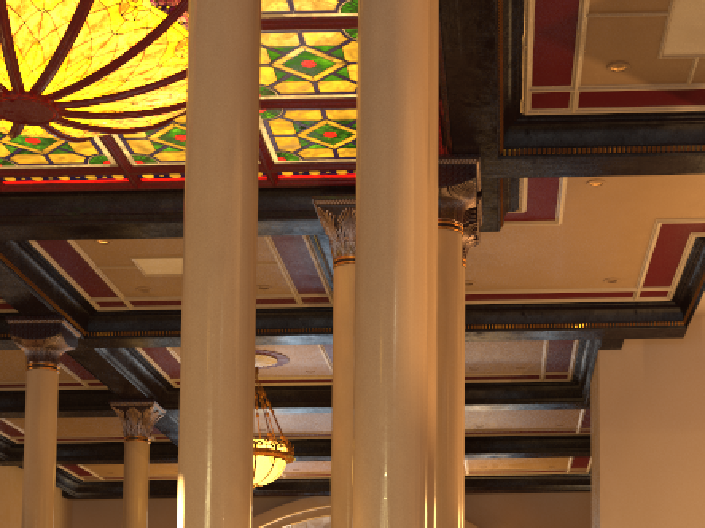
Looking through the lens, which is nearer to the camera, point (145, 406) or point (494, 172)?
point (494, 172)

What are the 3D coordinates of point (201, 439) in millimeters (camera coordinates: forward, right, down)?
(6491, -698, 807)

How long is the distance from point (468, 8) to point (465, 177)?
2.35 metres

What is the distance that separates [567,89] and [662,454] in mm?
6995

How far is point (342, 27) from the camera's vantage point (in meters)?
10.4

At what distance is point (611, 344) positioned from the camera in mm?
17118

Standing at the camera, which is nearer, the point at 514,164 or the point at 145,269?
the point at 514,164

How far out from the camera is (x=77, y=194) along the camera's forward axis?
44.3 feet

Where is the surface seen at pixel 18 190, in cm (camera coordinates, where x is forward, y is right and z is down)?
(1341, -304, -61)

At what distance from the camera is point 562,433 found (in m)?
23.6

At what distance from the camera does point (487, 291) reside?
53.1 ft

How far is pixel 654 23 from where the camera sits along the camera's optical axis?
33.9 feet

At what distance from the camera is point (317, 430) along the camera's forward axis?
23.5m

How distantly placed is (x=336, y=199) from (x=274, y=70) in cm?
181

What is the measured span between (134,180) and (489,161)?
331 cm

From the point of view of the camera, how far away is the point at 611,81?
1121 cm

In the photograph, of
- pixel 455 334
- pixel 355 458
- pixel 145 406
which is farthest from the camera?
pixel 145 406

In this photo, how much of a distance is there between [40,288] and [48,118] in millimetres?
5384

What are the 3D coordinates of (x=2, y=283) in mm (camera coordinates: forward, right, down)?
(15229, -3657, 257)

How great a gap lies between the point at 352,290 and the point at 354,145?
122 cm

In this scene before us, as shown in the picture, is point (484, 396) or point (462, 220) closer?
point (462, 220)

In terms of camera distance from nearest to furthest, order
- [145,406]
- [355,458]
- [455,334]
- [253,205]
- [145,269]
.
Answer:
[355,458] → [253,205] → [455,334] → [145,269] → [145,406]

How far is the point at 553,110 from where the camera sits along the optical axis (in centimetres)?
1169
